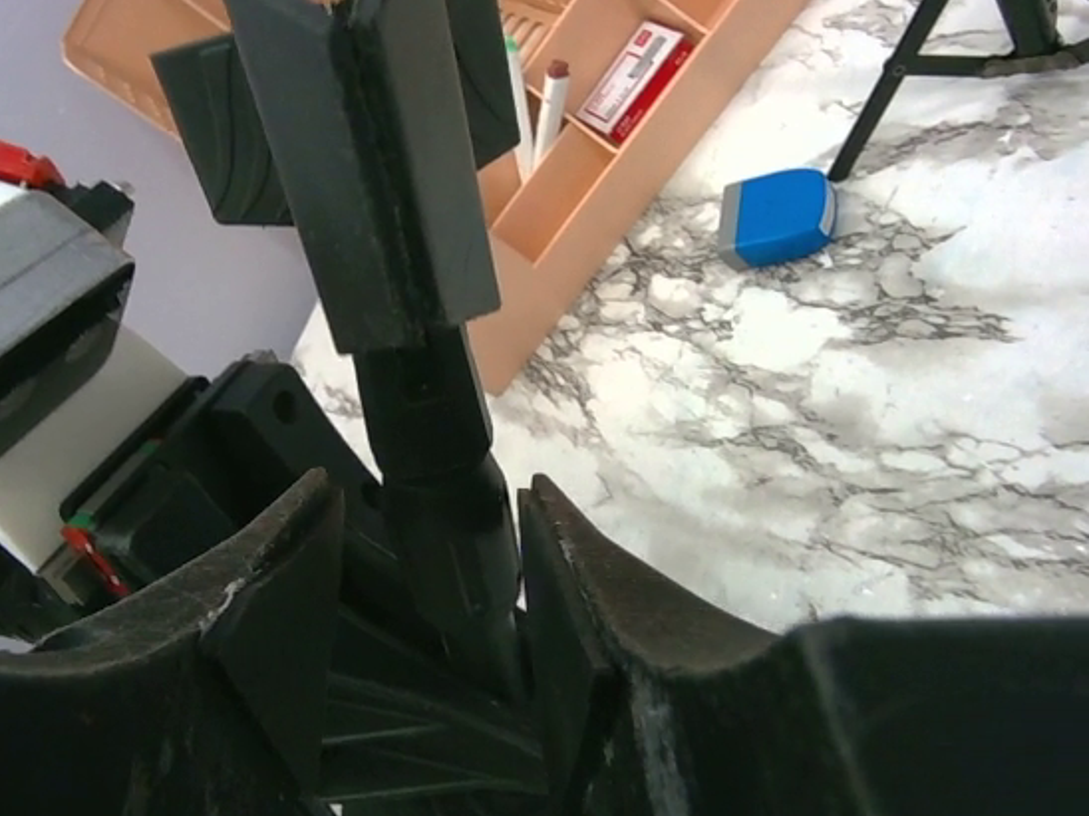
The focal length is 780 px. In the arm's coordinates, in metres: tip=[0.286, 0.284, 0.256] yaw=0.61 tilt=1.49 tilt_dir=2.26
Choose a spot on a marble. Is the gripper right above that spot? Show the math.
Marble: pixel (843, 429)
Where the gripper would land: (883, 690)
Offset right in the picture: about 0.016 m, ignoring height (the point only appears left of the landing spot because of the viewpoint)
Offset up in the picture: about 0.107 m
Picture right, in the arm's axes = (cos(yaw), sin(yaw)) = (cos(0.61), sin(0.61)) = (0.820, 0.573)
Picture up, in the arm's axes = (-sin(yaw), cos(yaw)) = (-0.573, 0.820)
Move = offset right * picture right + offset up * picture up = 0.016 * (0.820, 0.573) + 0.107 * (-0.573, 0.820) = (-0.048, 0.097) m
New position = tip + move = (0.286, 0.284) + (-0.048, 0.097) = (0.238, 0.381) m
Distance to move = sqrt((-0.048)^2 + 0.097^2) = 0.108 m
Lined up (within 0.02 m)? 0.108 >= 0.02, so no
